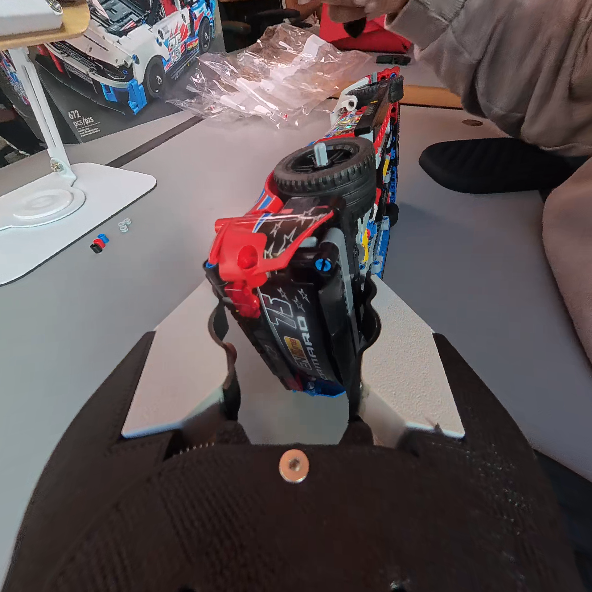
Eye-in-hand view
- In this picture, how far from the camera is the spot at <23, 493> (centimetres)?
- The depth is 13.5 cm.
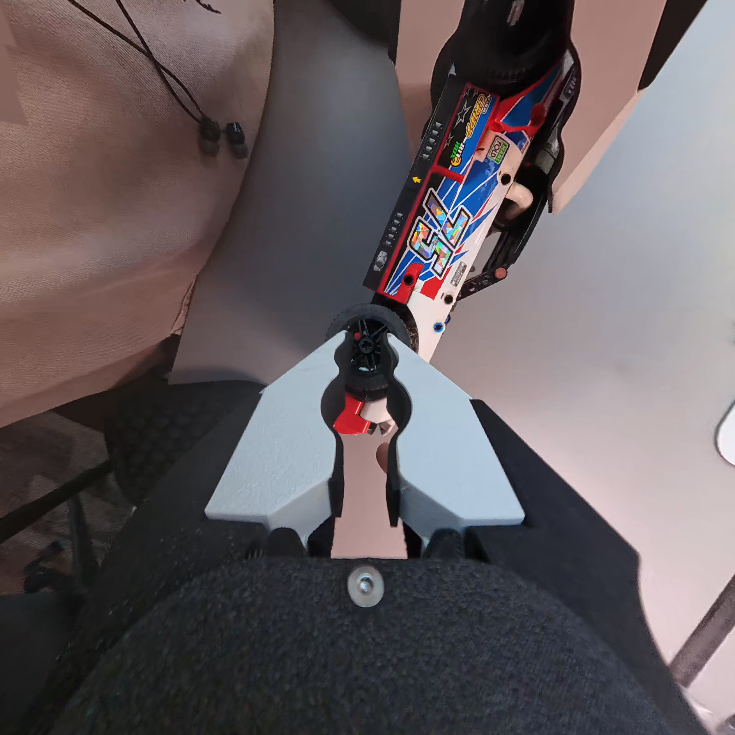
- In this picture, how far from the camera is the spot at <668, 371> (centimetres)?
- The depth is 27.5 cm.
